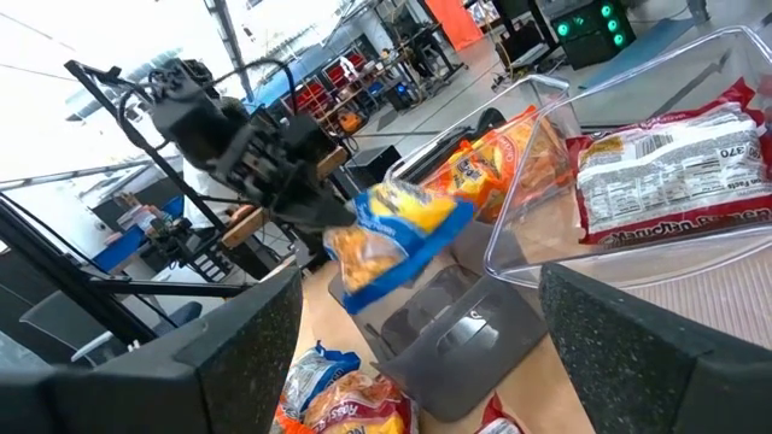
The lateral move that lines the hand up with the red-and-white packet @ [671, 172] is eight inches to the right.
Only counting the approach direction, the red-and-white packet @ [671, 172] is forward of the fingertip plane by seven inches.
